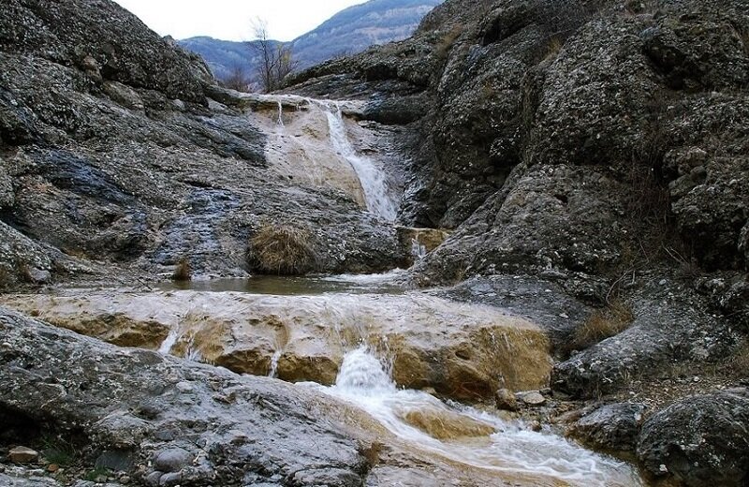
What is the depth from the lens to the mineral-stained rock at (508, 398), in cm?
587.5
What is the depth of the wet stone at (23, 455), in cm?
346.0
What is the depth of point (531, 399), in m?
5.996
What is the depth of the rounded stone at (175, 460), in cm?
342.0
